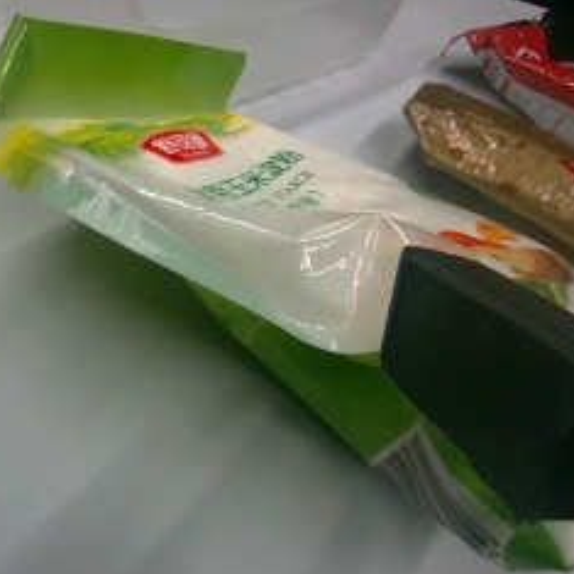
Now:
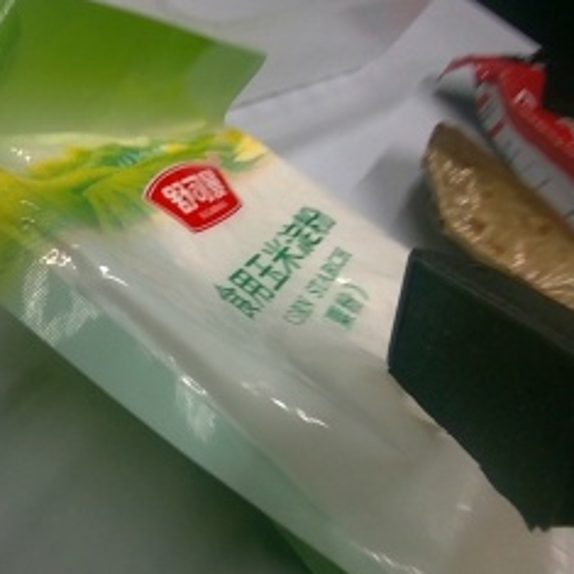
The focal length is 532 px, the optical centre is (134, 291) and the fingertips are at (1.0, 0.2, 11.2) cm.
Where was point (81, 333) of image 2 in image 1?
[92, 209]
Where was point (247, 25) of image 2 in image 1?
[222, 30]
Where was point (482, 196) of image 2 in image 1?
[461, 127]
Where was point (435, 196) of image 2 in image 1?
[419, 136]
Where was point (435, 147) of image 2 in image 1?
[416, 99]
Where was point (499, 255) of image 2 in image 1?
[482, 172]
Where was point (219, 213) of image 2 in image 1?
[200, 156]
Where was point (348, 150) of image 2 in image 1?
[348, 122]
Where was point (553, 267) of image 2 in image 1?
[534, 174]
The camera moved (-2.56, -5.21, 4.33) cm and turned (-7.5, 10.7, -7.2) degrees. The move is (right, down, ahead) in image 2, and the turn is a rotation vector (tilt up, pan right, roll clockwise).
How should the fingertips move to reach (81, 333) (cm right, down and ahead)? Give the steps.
Same point in image 1: (92, 209)
Lens distortion: small
Corrected for the turn = (92, 209) rotated by (7.5, -10.7, 7.2) degrees = (3, 120)
Disparity in y = 120 − 333 = -213 px
Pixels from centre = 120 − 291 = -171 px
Depth = (focal length × move down − pixels from centre × move ahead) ÷ disparity = (532 × (-5.21) − (-171) × 4.33) ÷ (-213) = (-2771.72 − (-740.43)) ÷ (-213) = -2031.29 ÷ (-213) = 9.5 cm
Right of the camera = (x − centre x) × depth ÷ focal length = (81 − 134) × 9.5 ÷ 532 = -0.9 cm
Down from the camera = (y − centre y) × depth ÷ focal length = (333 − 291) × 9.5 ÷ 532 = 0.8 cm
From the fingertips = (right, down, depth) − fingertips = (-0.9, 0.8, 9.5) − (1.0, 0.2, 11.2) = (-1.9, 0.6, -1.7) cm
Between the fingers? yes
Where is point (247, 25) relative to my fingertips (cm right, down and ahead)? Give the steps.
Same point in image 1: (222, 30)
Lens distortion: small
Corrected for the turn = (222, 30) rotated by (7.5, -10.7, 7.2) degrees = (163, -48)
Disparity in x = 163 − 247 = -84 px
Pixels from centre = 163 − 134 = 29 px
Depth = (focal length × move right − pixels from centre × move ahead) ÷ disparity = (532 × (-2.56) − 29 × 4.33) ÷ (-84) = (-1361.92 − 125.57) ÷ (-84) = -1487.49 ÷ (-84) = 17.7 cm
Right of the camera = (x − centre x) × depth ÷ focal length = (247 − 134) × 17.7 ÷ 532 = 3.8 cm
Down from the camera = (y − centre y) × depth ÷ focal length = (25 − 291) × 17.7 ÷ 532 = -8.8 cm
From the fingertips = (right, down, depth) − fingertips = (3.8, -8.8, 17.7) − (1.0, 0.2, 11.2) = (2.8, -9.0, 6.5) cm
Between the fingers? no
